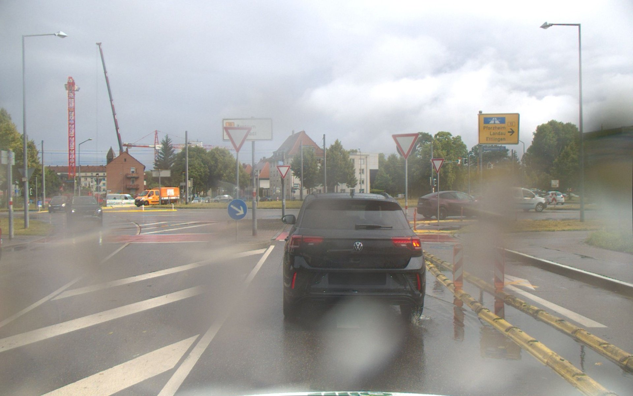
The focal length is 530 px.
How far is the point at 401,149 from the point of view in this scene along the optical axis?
1569cm

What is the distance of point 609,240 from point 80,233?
91.3 ft

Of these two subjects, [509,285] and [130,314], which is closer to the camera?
[130,314]

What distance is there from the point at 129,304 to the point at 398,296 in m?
4.02

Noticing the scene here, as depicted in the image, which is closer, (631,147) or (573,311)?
(573,311)

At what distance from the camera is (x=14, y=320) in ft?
22.2

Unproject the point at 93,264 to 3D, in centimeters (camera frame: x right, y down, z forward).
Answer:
(-542, 158, 1265)

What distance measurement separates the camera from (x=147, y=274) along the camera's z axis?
35.2 feet

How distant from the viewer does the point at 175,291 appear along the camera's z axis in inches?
338

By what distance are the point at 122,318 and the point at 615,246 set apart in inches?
492

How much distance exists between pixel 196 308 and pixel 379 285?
2.65 meters

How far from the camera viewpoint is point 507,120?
776 inches

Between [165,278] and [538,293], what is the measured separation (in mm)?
6564

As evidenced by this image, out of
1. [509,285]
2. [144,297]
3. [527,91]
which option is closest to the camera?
[144,297]

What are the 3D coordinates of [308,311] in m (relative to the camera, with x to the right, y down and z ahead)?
(-0.15, 1.25, 5.99)

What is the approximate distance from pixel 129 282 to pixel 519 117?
1530 cm

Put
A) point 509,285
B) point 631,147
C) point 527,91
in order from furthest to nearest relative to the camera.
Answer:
point 631,147 → point 527,91 → point 509,285

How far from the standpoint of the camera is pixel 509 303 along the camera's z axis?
8256mm

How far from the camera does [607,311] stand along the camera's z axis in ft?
23.7

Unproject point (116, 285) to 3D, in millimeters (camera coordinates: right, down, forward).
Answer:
(-3608, 1511, 9352)

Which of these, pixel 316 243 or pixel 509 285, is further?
pixel 509 285

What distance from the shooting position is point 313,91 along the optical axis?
1969 cm

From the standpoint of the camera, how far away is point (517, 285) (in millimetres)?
9201
